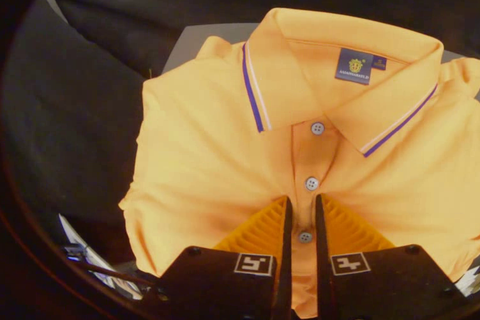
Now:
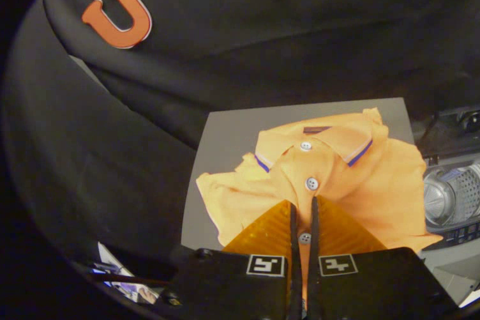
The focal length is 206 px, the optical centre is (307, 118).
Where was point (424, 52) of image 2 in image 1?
[452, 21]
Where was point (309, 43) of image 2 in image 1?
out of view
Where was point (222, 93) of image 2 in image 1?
[204, 17]
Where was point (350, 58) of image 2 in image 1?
[376, 1]
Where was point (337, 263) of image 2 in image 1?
on the gripper
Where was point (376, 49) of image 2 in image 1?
[408, 1]
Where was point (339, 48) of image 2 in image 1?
out of view
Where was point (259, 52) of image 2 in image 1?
out of view
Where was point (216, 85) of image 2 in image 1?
[199, 6]
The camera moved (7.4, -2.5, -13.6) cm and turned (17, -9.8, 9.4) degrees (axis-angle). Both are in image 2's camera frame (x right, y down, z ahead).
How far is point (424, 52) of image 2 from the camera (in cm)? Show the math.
Same point in image 1: (452, 21)
Lens distortion: too large to triangulate
Estimated depth ~ 60.6 cm
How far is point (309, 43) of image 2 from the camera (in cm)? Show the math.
Same point in image 1: out of view, so can't triangulate
Estimated depth ~ 56.2 cm
